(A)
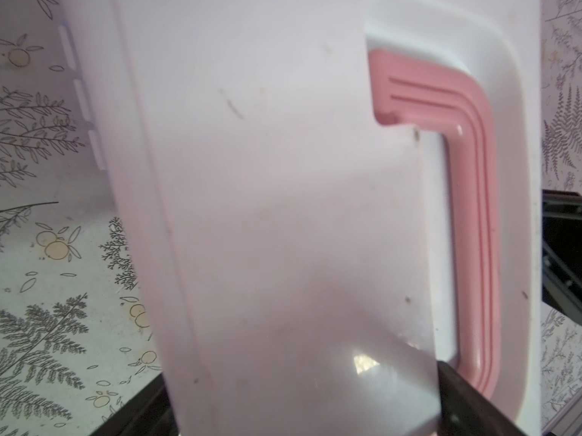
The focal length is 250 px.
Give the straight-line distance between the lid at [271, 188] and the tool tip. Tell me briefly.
Close to 7 cm.

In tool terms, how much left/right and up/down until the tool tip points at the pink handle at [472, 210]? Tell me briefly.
It needs 6 cm to the right and 5 cm up.

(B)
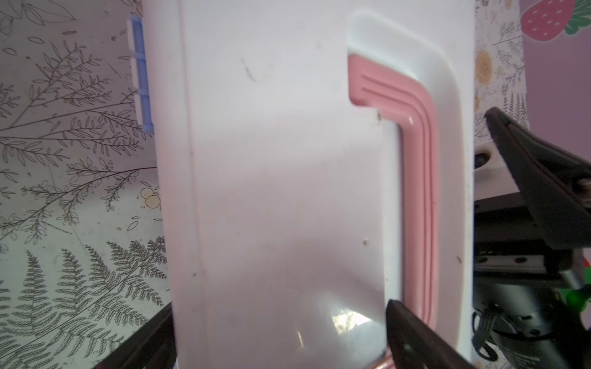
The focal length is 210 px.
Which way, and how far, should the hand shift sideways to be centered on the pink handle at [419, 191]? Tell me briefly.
Just about 6 cm to the right.

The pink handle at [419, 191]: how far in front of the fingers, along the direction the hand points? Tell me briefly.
Estimated 2 cm.

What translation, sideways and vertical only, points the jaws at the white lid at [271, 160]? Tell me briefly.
Jog 0 cm to the left and 7 cm up.

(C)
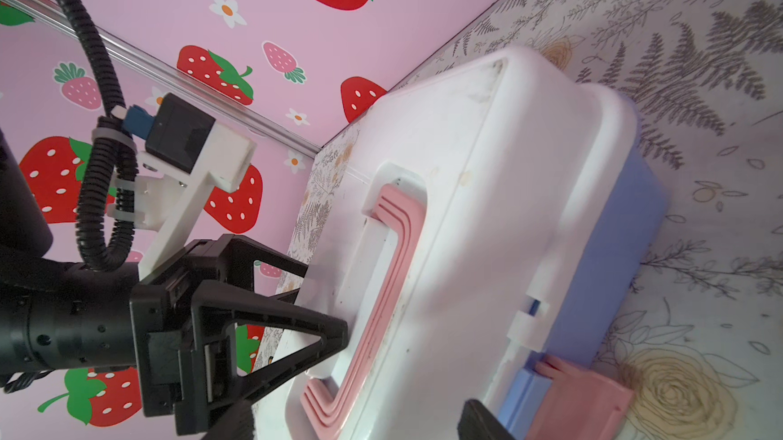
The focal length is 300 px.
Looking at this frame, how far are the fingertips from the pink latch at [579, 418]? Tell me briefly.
The fingertips are 13 cm from the pink latch at [579, 418].

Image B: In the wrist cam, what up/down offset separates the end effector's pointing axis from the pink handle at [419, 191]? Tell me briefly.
That's 5 cm up, gripper frame.

